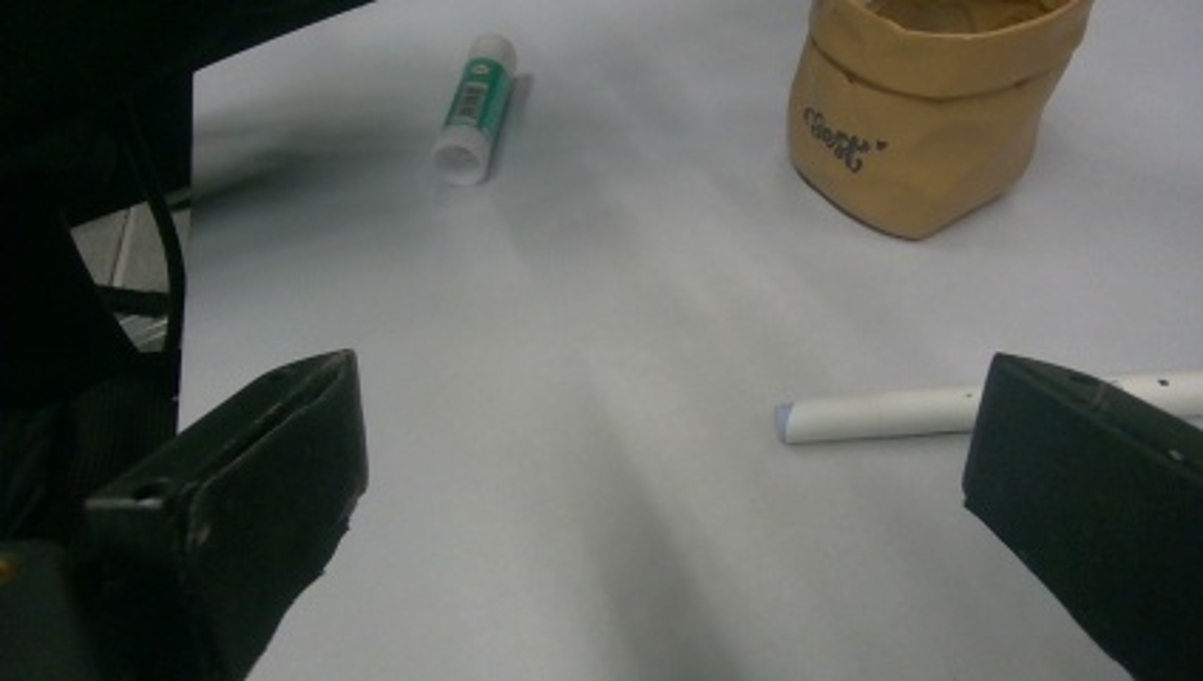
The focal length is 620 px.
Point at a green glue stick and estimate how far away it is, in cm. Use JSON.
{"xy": [466, 143], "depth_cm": 27.5}
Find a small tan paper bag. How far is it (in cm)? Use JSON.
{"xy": [929, 75], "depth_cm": 17.2}
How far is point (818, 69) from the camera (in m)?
0.21
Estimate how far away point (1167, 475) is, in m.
0.06
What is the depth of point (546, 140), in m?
0.30
